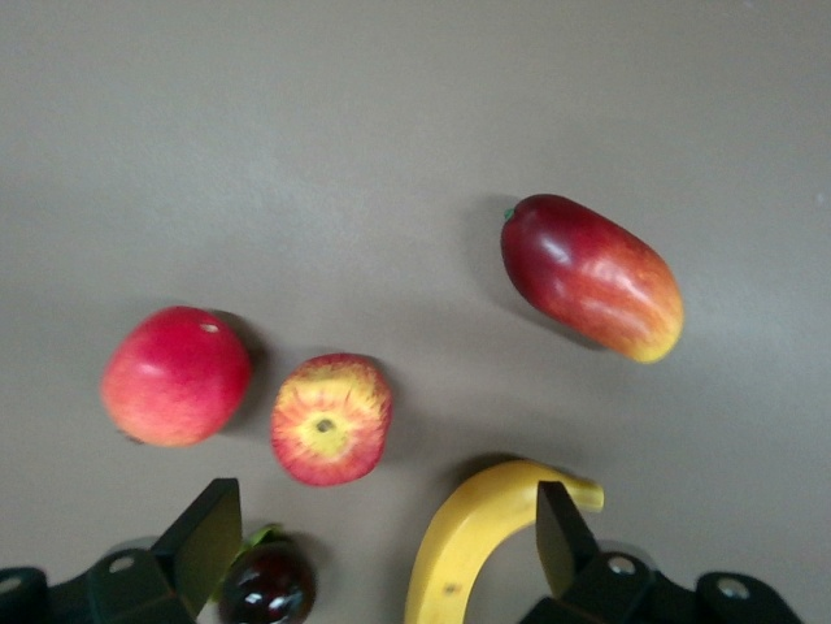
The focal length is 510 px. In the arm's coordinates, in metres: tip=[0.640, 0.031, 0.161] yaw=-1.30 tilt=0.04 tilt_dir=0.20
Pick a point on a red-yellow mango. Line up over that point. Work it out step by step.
Red-yellow mango: pixel (592, 276)
Where the gripper would land: (403, 400)
Gap right in the image ~ 0.104 m
Gap up in the image ~ 0.077 m
Image right, in the arm's axes = (cos(yaw), sin(yaw)) = (cos(-1.30), sin(-1.30)) = (0.267, -0.964)
Image up, in the arm's axes = (-sin(yaw), cos(yaw)) = (0.964, 0.267)
Move = gap right * image right + gap up * image up = 0.104 * (0.267, -0.964) + 0.077 * (0.964, 0.267) = (0.102, -0.080) m
New position = tip + move = (0.640, 0.031) + (0.102, -0.080) = (0.742, -0.049) m
Distance to move = sqrt(0.102**2 + (-0.080)**2) = 0.130 m
Lined up to begin with (within 0.02 m)? 0.130 >= 0.02, so no
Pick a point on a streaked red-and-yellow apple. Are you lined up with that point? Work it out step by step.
Streaked red-and-yellow apple: pixel (330, 419)
Where the gripper would land: (403, 400)
Gap right in the image ~ -0.036 m
Gap up in the image ~ 0.004 m
Image right, in the arm's axes = (cos(yaw), sin(yaw)) = (cos(-1.30), sin(-1.30)) = (0.267, -0.964)
Image up, in the arm's axes = (-sin(yaw), cos(yaw)) = (0.964, 0.267)
Move = gap right * image right + gap up * image up = -0.036 * (0.267, -0.964) + 0.004 * (0.964, 0.267) = (-0.006, 0.036) m
New position = tip + move = (0.640, 0.031) + (-0.006, 0.036) = (0.634, 0.067) m
Distance to move = sqrt((-0.006)**2 + 0.036**2) = 0.036 m
Lined up (within 0.02 m)? 0.036 >= 0.02, so no
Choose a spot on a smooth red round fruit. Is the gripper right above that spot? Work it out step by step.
Smooth red round fruit: pixel (177, 377)
Where the gripper would land: (403, 400)
Gap right in the image ~ -0.116 m
Gap up in the image ~ 0.028 m
Image right, in the arm's axes = (cos(yaw), sin(yaw)) = (cos(-1.30), sin(-1.30)) = (0.267, -0.964)
Image up, in the arm's axes = (-sin(yaw), cos(yaw)) = (0.964, 0.267)
Move = gap right * image right + gap up * image up = -0.116 * (0.267, -0.964) + 0.028 * (0.964, 0.267) = (-0.004, 0.119) m
New position = tip + move = (0.640, 0.031) + (-0.004, 0.119) = (0.636, 0.150) m
Distance to move = sqrt((-0.004)**2 + 0.119**2) = 0.119 m
Lined up (within 0.02 m)? 0.119 >= 0.02, so no
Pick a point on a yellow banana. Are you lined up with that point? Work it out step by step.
Yellow banana: pixel (468, 545)
Where the gripper would land: (403, 400)
Gap right in the image ~ 0.038 m
Gap up in the image ~ -0.082 m
Image right, in the arm's axes = (cos(yaw), sin(yaw)) = (cos(-1.30), sin(-1.30)) = (0.267, -0.964)
Image up, in the arm's axes = (-sin(yaw), cos(yaw)) = (0.964, 0.267)
Move = gap right * image right + gap up * image up = 0.038 * (0.267, -0.964) + (-0.082) * (0.964, 0.267) = (-0.069, -0.059) m
New position = tip + move = (0.640, 0.031) + (-0.069, -0.059) = (0.571, -0.028) m
Distance to move = sqrt((-0.069)**2 + (-0.059)**2) = 0.091 m
Lined up (within 0.02 m)? 0.091 >= 0.02, so no
